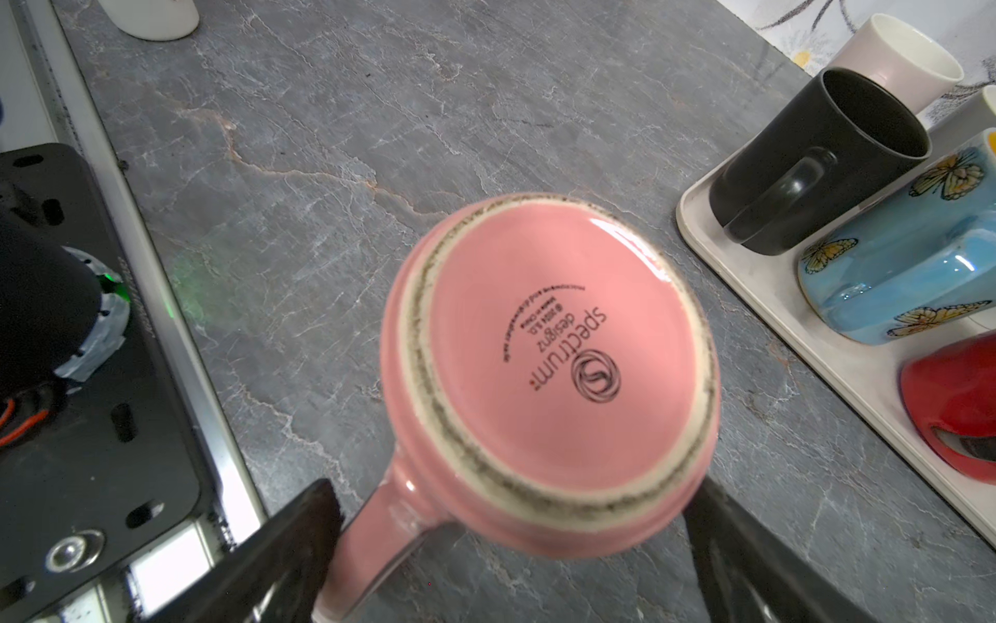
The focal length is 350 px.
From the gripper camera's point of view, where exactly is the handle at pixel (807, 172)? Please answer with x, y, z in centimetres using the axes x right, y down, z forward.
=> (18.1, -7.3, 21.1)
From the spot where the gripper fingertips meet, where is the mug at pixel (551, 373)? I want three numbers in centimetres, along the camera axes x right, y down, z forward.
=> (1.0, -3.6, -1.6)
